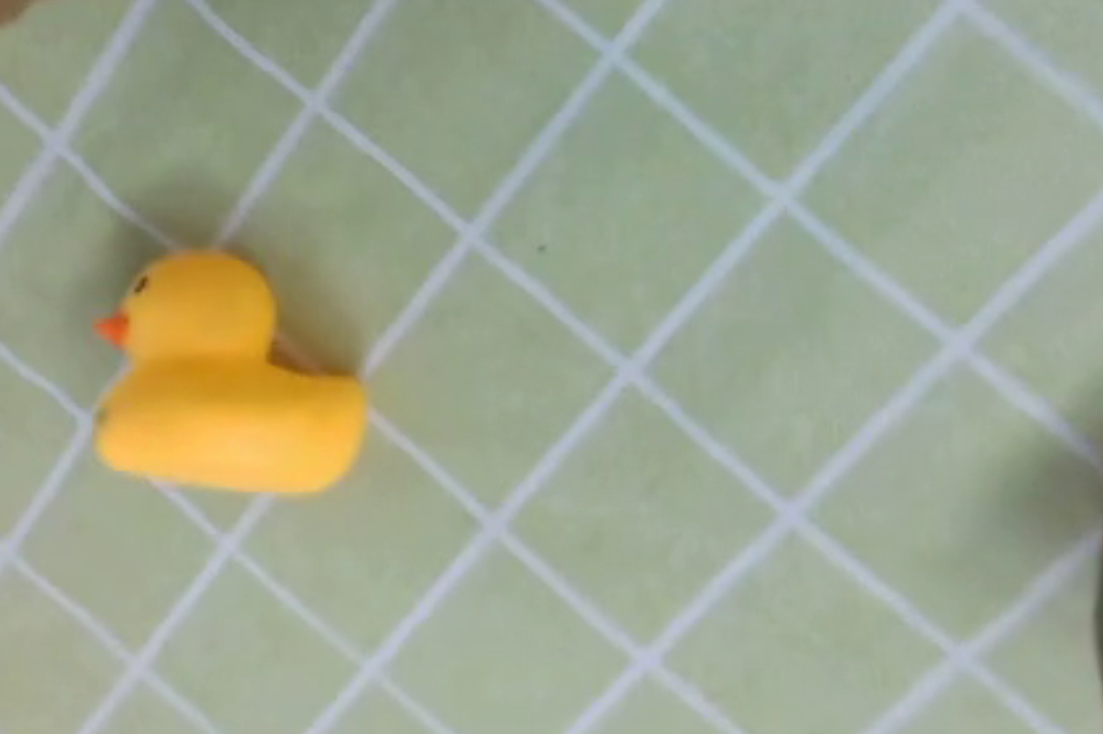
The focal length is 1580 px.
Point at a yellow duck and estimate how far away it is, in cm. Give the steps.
Pixel: (201, 414)
Edge pixels: (228, 486), (234, 258)
Apparent span = sqrt((234 - 228)^2 + (486 - 258)^2) = 228 px
Actual span: about 4.4 cm
Depth = focal length * actual span / apparent span = 1580 * 4.4 / 228 = 30.5 cm
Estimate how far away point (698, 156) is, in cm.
28.9
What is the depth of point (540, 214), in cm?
30.3
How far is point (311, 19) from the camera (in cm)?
31.0
